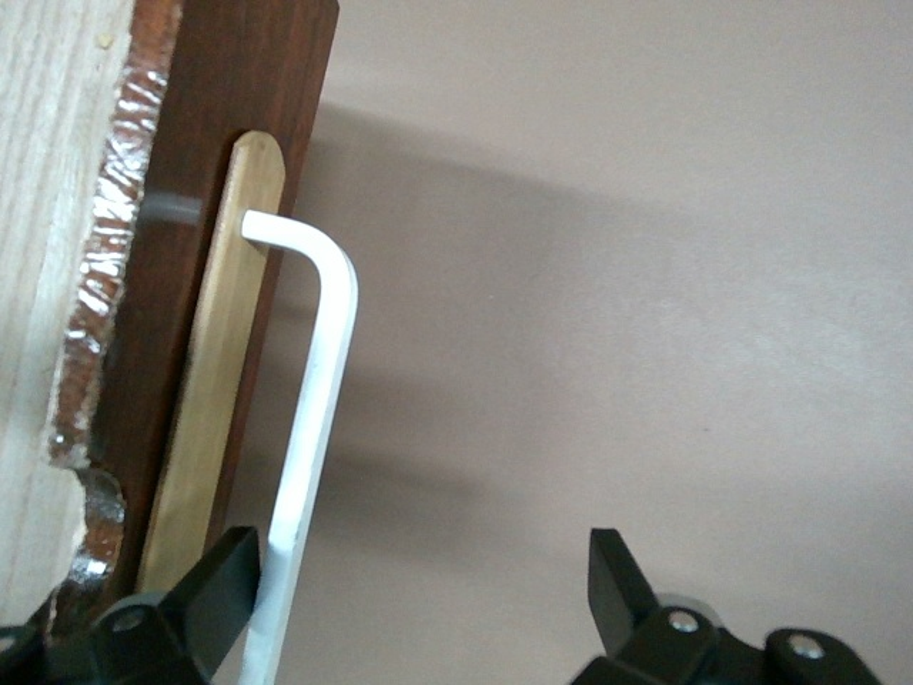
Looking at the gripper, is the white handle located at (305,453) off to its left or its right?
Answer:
left
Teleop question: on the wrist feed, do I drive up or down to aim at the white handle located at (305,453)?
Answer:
up
